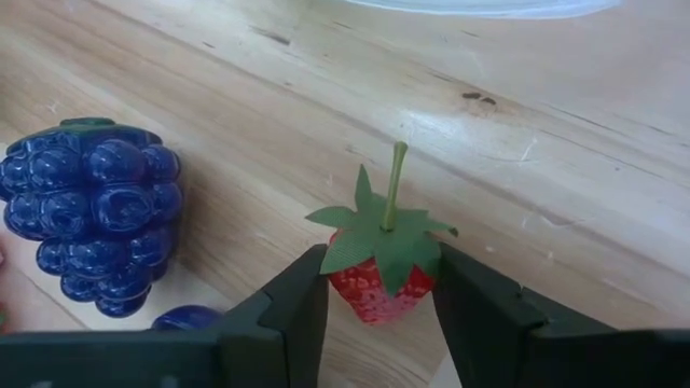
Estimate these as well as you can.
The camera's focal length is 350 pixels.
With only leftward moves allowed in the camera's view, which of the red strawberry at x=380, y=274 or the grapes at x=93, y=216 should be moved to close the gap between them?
the red strawberry
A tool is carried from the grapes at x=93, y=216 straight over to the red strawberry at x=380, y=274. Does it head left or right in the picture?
right
